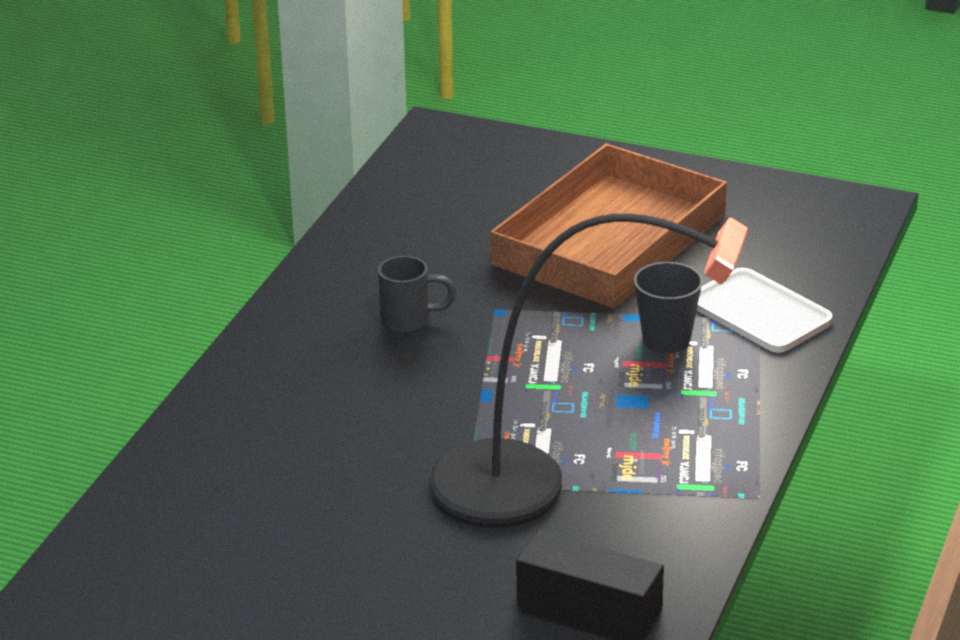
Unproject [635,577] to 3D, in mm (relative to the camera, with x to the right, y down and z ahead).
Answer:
(172, 286, 2717)

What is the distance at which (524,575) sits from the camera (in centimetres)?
275.4

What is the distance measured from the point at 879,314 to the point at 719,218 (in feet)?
3.247

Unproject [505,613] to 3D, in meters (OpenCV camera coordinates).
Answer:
(0.029, 0.332, 2.772)

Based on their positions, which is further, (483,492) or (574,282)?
(574,282)

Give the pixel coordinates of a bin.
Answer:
(613, 246)

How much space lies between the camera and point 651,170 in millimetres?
3535

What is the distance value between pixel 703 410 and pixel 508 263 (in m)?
0.416

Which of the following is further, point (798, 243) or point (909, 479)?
point (909, 479)

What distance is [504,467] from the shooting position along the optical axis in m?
2.971

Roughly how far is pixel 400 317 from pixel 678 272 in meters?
0.372

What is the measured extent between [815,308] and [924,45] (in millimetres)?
2135

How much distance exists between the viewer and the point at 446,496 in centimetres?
292.5

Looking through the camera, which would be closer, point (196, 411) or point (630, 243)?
point (196, 411)

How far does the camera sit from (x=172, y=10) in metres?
5.466

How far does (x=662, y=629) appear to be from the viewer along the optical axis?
9.005 feet

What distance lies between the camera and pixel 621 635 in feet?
8.976

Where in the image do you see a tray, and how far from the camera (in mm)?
[763,310], 3280 mm

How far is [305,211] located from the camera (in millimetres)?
4554
